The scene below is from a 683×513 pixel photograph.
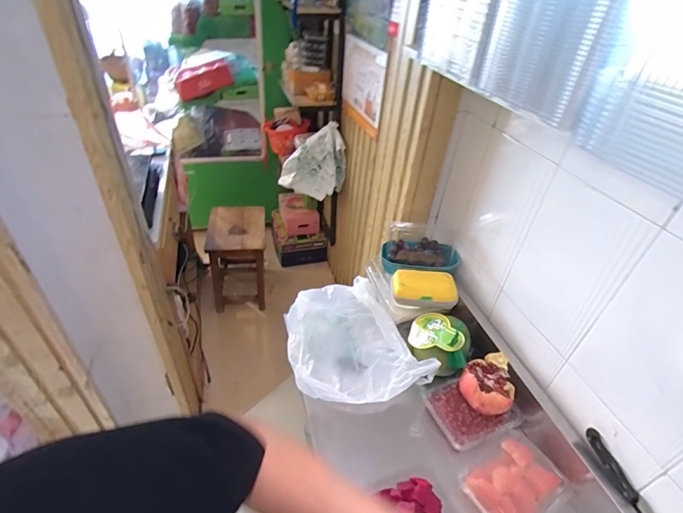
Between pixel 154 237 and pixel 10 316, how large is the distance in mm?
402

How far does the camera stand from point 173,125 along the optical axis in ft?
7.175

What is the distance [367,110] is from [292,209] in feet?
3.333

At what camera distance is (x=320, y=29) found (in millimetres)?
1698

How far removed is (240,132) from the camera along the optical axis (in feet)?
7.694

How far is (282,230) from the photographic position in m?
2.360

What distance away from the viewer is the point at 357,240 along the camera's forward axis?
1990 millimetres

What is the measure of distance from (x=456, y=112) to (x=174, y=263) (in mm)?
1033

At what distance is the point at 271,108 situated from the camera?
7.473 feet

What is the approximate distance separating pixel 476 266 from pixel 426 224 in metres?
0.190

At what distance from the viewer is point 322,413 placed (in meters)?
0.789

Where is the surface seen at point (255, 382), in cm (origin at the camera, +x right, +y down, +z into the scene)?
(-42.6, 62.4, 185.4)

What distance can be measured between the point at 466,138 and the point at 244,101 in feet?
5.349

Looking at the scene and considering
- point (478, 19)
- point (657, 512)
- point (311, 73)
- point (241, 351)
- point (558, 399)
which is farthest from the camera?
point (241, 351)

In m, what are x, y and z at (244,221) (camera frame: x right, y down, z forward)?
(-0.523, -0.187, 2.025)

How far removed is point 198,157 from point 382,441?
78.57 inches

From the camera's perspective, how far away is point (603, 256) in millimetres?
617

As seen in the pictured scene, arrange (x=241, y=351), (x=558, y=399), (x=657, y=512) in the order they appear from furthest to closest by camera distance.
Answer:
(x=241, y=351) → (x=558, y=399) → (x=657, y=512)

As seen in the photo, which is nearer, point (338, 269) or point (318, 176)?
point (318, 176)

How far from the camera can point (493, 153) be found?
0.833 m

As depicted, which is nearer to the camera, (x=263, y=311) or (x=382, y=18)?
(x=382, y=18)

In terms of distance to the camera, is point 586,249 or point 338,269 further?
point 338,269

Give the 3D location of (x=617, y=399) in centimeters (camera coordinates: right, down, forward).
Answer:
(45.3, 23.4, 61.4)
